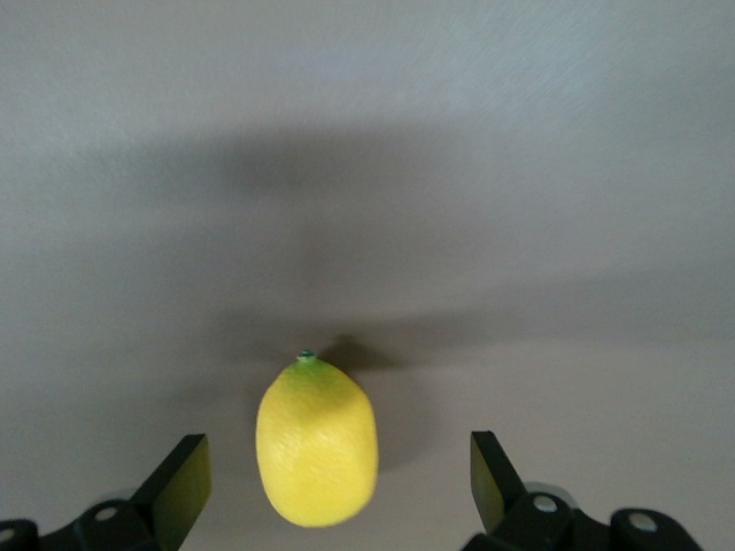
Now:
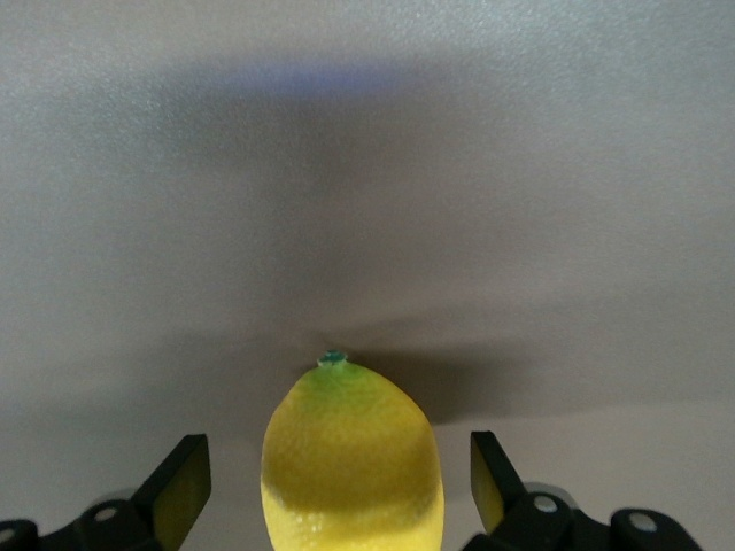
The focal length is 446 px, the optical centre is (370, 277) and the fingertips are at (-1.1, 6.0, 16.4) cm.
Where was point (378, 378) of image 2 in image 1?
[339, 371]
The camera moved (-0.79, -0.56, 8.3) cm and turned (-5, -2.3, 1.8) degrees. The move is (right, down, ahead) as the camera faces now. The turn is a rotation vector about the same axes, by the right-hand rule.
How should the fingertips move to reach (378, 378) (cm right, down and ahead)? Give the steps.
Same point in image 1: (339, 371)
Lens distortion: small
Without the rotation = (339, 371) rotated by (5, 2.3, -1.8) degrees = (360, 331)
Disparity in y = 331 - 378 = -47 px
Pixels from centre = 331 - 277 = 54 px
Depth = (focal length * move down - pixels from centre * move ahead) / disparity = (446 * (-0.56) - 54 * 8.3) / (-47) = (-249.76 - 448.2) / (-47) = -697.96 / (-47) = 14.9 cm
Right of the camera = (x - centre x) * depth / focal length = (378 - 370) * 14.9 / 446 = 0.3 cm
Down from the camera = (y - centre y) * depth / focal length = (378 - 277) * 14.9 / 446 = 3.4 cm
From the fingertips = (right, down, depth) - fingertips = (0.3, 3.4, 14.9) - (-1.1, 6.0, 16.4) = (1.4, -2.6, -1.5) cm
Would the fingertips close on that exact spot? no
